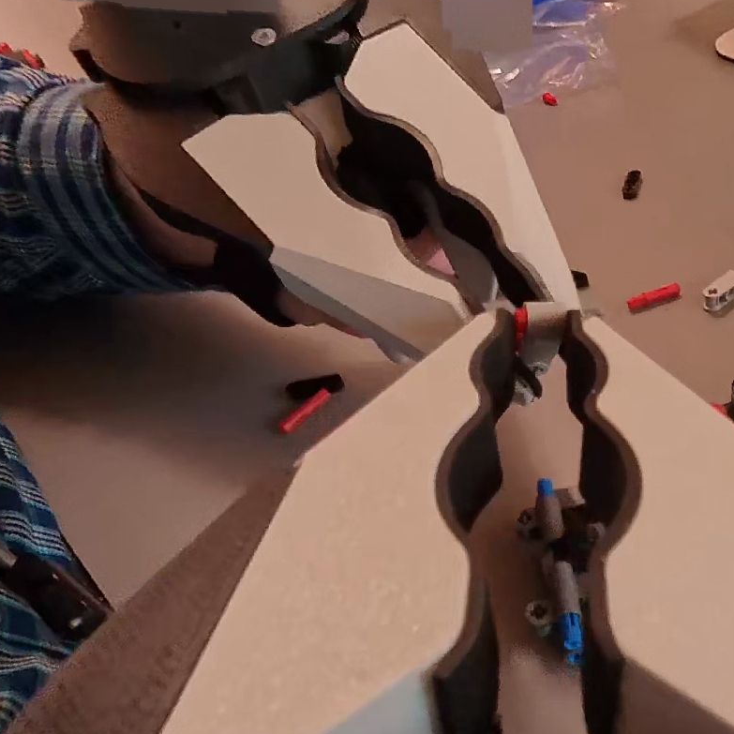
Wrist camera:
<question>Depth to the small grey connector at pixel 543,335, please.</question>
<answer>Roughly 14.8 centimeters</answer>
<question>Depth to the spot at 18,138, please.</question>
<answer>Roughly 33.9 centimeters</answer>
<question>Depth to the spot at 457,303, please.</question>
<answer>Roughly 15.7 centimeters</answer>
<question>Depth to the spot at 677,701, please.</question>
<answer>Roughly 6.1 centimeters</answer>
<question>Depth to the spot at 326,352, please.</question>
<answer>Roughly 34.9 centimeters</answer>
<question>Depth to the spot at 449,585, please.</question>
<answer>Roughly 7.7 centimeters</answer>
